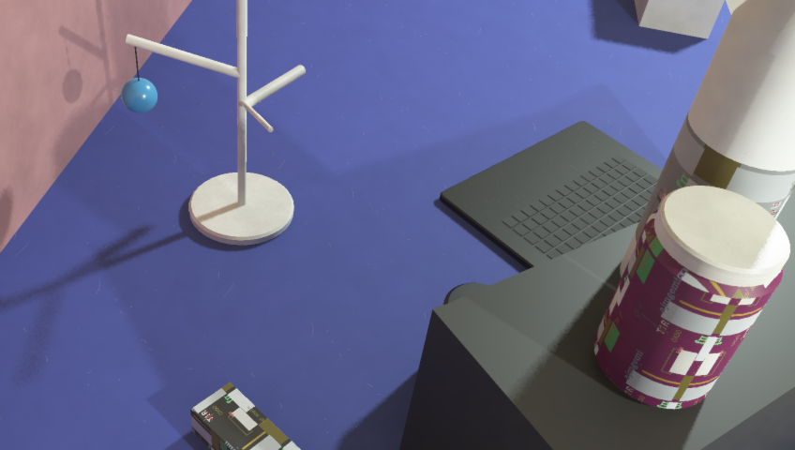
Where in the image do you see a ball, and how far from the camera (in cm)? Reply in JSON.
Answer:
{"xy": [139, 95], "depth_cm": 89.1}

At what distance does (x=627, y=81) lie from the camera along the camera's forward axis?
138.8 centimetres

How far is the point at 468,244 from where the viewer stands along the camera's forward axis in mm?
1023

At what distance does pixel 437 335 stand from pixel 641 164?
68.0 centimetres

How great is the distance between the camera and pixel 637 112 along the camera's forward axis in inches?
51.73

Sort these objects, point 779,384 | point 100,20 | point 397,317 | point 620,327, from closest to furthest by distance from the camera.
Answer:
point 620,327
point 779,384
point 397,317
point 100,20

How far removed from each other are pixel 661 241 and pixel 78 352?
23.69 inches

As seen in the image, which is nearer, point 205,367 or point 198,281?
point 205,367

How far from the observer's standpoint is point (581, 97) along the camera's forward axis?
1326 millimetres

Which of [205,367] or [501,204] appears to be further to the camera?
[501,204]

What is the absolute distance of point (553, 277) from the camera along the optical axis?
656 millimetres

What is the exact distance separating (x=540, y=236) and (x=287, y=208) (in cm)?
32.6

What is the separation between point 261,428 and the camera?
74.2 cm

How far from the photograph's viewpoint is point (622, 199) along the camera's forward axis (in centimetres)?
111.4

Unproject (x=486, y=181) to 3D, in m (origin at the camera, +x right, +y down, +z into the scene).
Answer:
(0.123, -0.060, 1.105)

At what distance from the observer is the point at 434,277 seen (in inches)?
38.19

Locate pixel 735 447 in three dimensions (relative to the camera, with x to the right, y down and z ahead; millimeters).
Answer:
(263, 173, 621)

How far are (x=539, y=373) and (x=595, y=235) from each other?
504 millimetres
